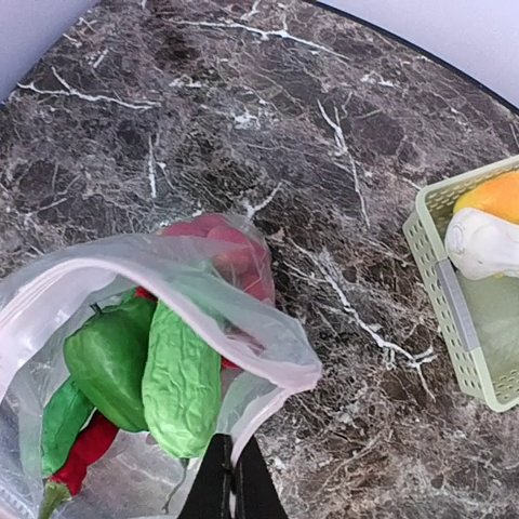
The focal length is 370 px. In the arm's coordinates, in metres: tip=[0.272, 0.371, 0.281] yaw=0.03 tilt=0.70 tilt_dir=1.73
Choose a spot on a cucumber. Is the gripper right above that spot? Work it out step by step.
Cucumber: at (181, 386)
Going straight down, the gripper lands at: (265, 379)
Error right in the picture ≈ -0.035 m
Error up in the picture ≈ 0.010 m
Picture right, in the arm's axes = (cos(yaw), sin(yaw)) = (cos(0.03), sin(0.03)) = (1.000, 0.030)
Picture up, in the arm's axes = (-sin(yaw), cos(yaw)) = (-0.030, 1.000)
Move = error right * picture right + error up * picture up = -0.035 * (1.000, 0.030) + 0.010 * (-0.030, 1.000) = (-0.035, 0.009) m
Goal = tip + move = (0.272, 0.371) + (-0.035, 0.009) = (0.237, 0.380) m
Distance to move = sqrt((-0.035)^2 + 0.009^2) = 0.036 m
Lined up (within 0.02 m)? 0.036 >= 0.02, so no
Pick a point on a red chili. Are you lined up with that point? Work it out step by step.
Red chili: at (94, 440)
Going straight down, the gripper lands at: (265, 379)
Error right in the picture ≈ -0.106 m
Error up in the picture ≈ -0.035 m
Picture right, in the arm's axes = (cos(yaw), sin(yaw)) = (cos(0.03), sin(0.03)) = (1.000, 0.030)
Picture up, in the arm's axes = (-sin(yaw), cos(yaw)) = (-0.030, 1.000)
Move = error right * picture right + error up * picture up = -0.106 * (1.000, 0.030) + (-0.035) * (-0.030, 1.000) = (-0.105, -0.038) m
Goal = tip + move = (0.272, 0.371) + (-0.105, -0.038) = (0.167, 0.333) m
Distance to move = sqrt((-0.105)^2 + (-0.038)^2) = 0.112 m
Lined up (within 0.02 m)? 0.112 >= 0.02, so no
